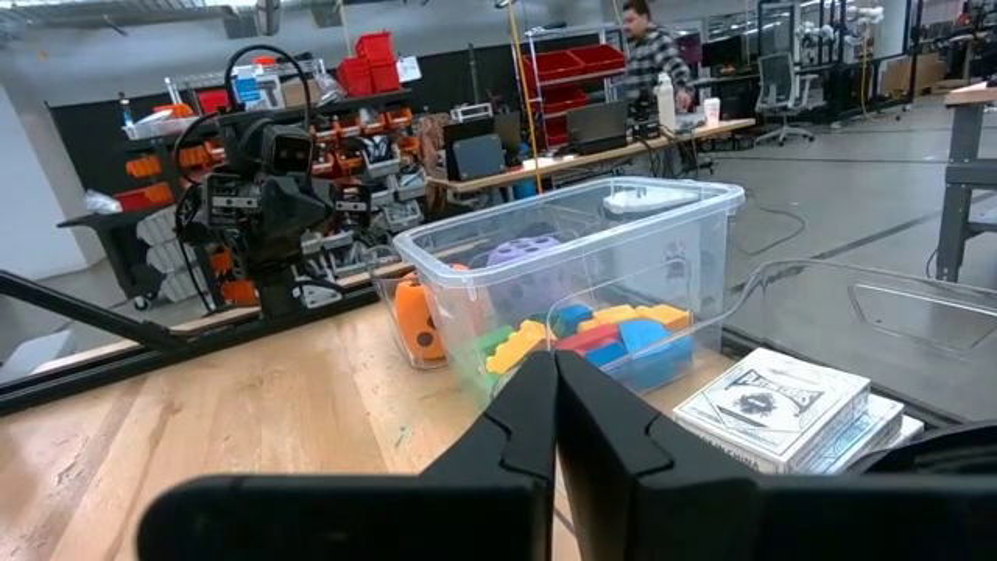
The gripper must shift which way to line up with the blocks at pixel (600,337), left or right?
Right
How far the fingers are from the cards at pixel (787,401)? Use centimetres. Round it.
23 cm
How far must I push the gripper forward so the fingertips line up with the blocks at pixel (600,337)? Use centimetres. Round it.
23 cm
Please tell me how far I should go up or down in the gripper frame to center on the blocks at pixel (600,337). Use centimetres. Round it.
Down: 11 cm
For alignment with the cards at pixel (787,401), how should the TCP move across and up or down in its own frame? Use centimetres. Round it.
Right: 15 cm / down: 10 cm
